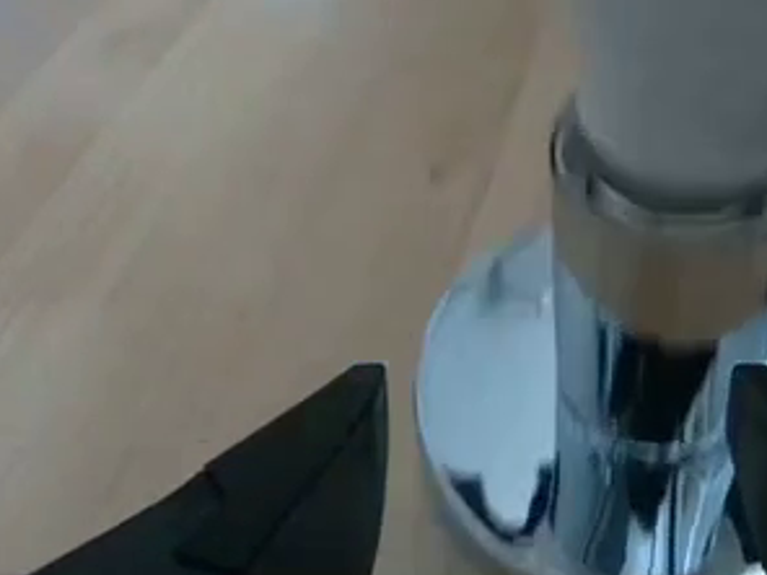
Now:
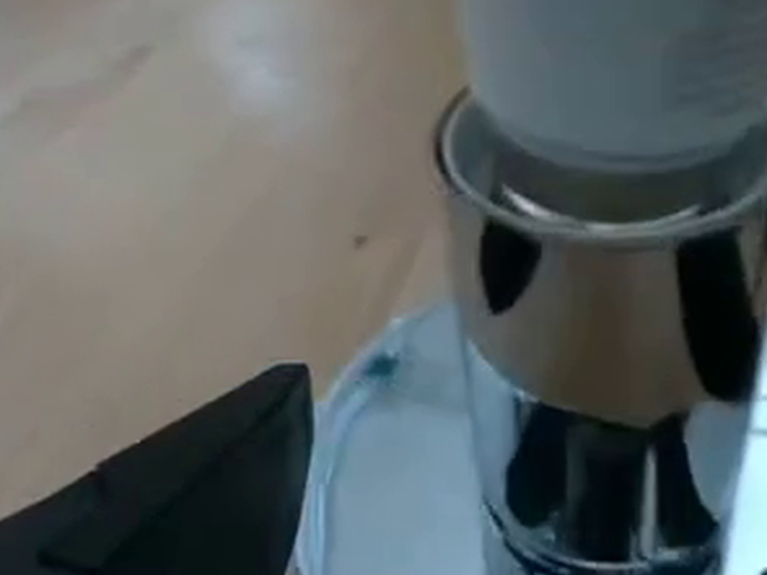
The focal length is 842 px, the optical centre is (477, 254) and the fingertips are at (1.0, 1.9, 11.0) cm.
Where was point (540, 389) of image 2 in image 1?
[616, 319]
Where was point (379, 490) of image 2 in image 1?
[477, 380]
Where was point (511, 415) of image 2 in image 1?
[593, 336]
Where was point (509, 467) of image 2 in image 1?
[585, 372]
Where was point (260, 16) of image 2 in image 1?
out of view
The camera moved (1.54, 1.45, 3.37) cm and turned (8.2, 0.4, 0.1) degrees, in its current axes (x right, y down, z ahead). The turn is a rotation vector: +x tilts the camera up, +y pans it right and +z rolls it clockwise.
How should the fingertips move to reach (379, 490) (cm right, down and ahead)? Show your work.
Same point in image 1: (477, 380)
Lens distortion: small
Corrected for the turn = (477, 380) rotated by (-8.2, -0.4, -0.1) degrees = (471, 507)
Shift in x = 471 − 379 = 92 px
Pixels from centre = 471 − 477 = -6 px
Depth = (focal length × move right − pixels from centre × move ahead) ÷ shift = (842 × 1.54 − (-6) × 3.37) ÷ 92 = (1296.68 − (-20.22)) ÷ 92 = 1316.9 ÷ 92 = 14.3 cm
Right of the camera = (x − centre x) × depth ÷ focal length = (379 − 477) × 14.3 ÷ 842 = -1.7 cm
Down from the camera = (y − centre y) × depth ÷ focal length = (490 − 254) × 14.3 ÷ 842 = 4.0 cm
Offset = (right, down, depth) − fingertips = (-1.7, 4.0, 14.3) − (1.0, 1.9, 11.0) = (-2.7, 2.1, 3.3) cm
Between the fingers? no
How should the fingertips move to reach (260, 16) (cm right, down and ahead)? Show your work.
Same point in image 1: out of view, so can't triangulate
Estimated depth ≈ 32.5 cm
Right of the camera = (x − centre x) × depth ÷ focal length = (260 − 477) × 32.5 ÷ 842 = -8.4 cm
Down from the camera = (y − centre y) × depth ÷ focal length = (16 − 254) × 32.5 ÷ 842 = -9.2 cm
Offset = (right, down, depth) − fingertips = (-8.4, -9.2, 32.5) − (1.0, 1.9, 11.0) = (-9.4, -11.1, 21.5) cm
Between the fingers? no
